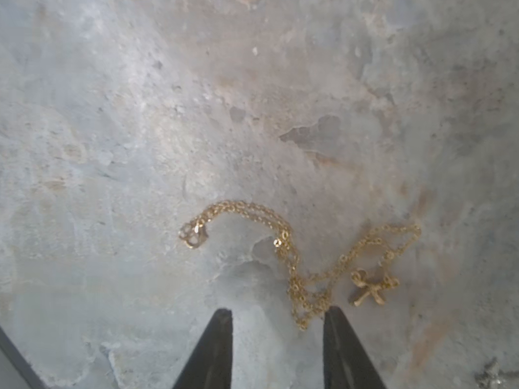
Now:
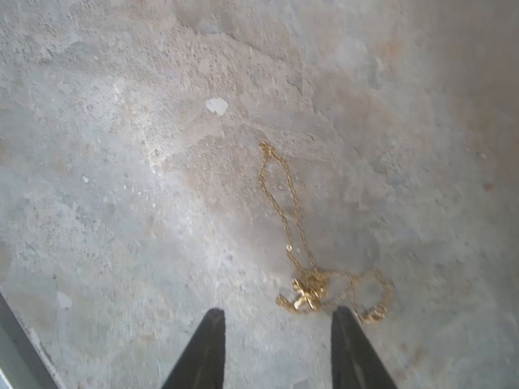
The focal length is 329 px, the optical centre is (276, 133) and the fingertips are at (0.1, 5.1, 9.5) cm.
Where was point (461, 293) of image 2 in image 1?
[488, 111]
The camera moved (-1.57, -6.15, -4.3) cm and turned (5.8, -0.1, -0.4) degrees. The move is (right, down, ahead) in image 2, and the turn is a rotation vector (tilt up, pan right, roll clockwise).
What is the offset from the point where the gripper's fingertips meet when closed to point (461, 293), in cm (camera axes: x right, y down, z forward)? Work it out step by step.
In image 1: (488, 111)
Lens distortion: small, but non-square pixels can throw off triangulation
Depth ≈ 14.4 cm
Right of the camera ≈ 8.1 cm
Down from the camera ≈ 6.5 cm
Offset = (right, down, depth) − fingertips = (8.1, 6.5, 14.4) − (0.1, 5.1, 9.5) = (8.0, 1.4, 4.9) cm
Between the fingers? no
